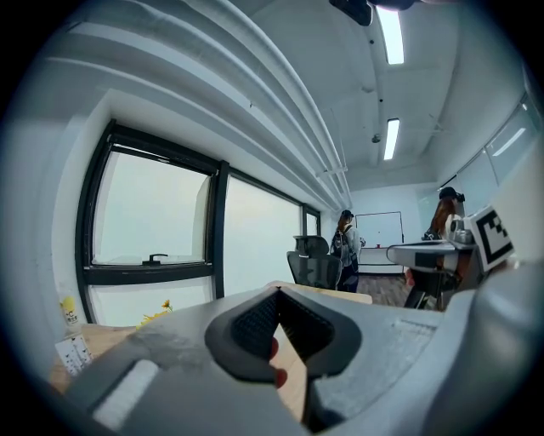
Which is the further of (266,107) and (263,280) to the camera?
(263,280)

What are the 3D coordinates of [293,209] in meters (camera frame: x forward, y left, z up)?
(2.128, -0.317, 0.192)

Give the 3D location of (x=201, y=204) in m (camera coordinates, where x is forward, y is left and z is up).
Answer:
(0.938, 0.581, 0.125)

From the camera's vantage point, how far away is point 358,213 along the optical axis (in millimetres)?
3102

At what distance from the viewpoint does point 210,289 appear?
89.0 cm

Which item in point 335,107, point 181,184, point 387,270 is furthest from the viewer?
point 387,270

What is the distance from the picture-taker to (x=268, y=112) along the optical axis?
735mm

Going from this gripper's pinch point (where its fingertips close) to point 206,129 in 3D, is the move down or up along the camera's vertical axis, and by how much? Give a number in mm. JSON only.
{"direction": "up", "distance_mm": 621}

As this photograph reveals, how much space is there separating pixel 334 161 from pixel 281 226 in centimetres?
108.3

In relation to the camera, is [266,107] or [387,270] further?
[387,270]

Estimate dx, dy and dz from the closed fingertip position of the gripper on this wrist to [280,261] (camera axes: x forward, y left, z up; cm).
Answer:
(158.8, -6.4, -49.9)

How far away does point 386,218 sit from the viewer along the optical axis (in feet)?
8.747

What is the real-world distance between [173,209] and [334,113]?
2621 mm

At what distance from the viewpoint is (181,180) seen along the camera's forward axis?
0.806 metres

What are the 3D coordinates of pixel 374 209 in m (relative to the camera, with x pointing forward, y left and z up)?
(2.864, -2.609, 0.278)

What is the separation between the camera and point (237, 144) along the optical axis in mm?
841

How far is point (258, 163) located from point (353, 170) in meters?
3.430

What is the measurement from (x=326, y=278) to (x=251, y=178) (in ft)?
3.904

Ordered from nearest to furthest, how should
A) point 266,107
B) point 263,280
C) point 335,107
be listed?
point 266,107, point 263,280, point 335,107

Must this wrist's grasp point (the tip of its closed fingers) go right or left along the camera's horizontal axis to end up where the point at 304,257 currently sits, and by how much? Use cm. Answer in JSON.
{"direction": "right", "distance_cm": 23.9}

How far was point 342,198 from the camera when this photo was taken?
2.670m

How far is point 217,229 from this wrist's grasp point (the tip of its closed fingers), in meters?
0.935

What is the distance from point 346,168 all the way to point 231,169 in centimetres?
132.0

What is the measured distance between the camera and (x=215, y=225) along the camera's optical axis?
92.4 centimetres

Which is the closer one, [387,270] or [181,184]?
[181,184]

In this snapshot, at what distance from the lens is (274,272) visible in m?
1.593

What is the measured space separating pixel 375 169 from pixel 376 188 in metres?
0.600
